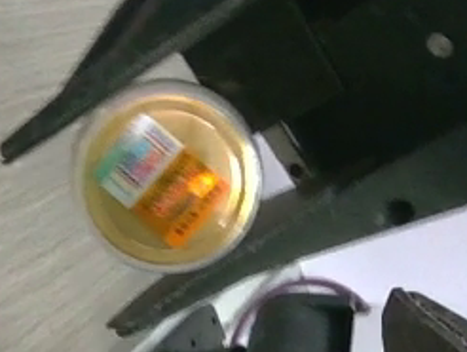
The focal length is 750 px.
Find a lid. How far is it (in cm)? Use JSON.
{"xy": [166, 156], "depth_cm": 16.0}
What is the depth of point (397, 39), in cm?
19.6
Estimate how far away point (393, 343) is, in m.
0.141
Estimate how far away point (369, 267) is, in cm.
74.3
